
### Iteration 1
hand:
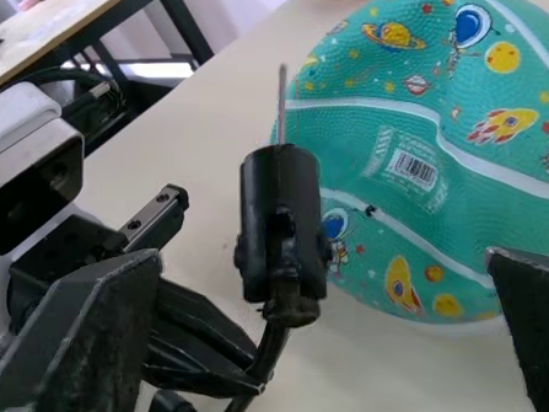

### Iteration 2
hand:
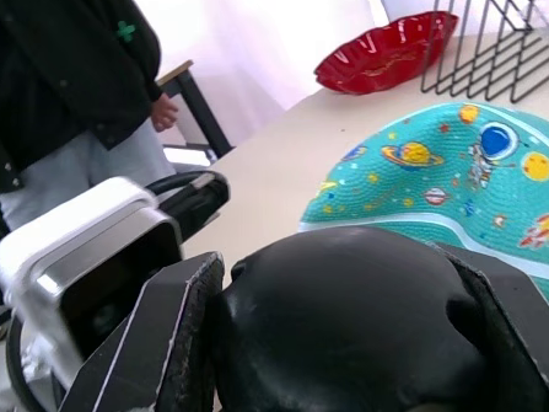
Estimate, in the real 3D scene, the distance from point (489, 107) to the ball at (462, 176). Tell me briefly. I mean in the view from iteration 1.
Close to 2.8 centimeters.
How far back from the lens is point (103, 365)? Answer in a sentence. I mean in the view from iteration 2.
I'd estimate 6.4 centimeters.
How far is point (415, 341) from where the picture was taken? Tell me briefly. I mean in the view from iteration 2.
Somewhere near 6.3 centimeters.
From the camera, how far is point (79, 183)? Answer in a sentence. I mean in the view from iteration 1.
Its depth is about 18.3 centimeters.
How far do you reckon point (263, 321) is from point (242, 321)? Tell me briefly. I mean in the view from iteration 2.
About 0.4 centimeters.
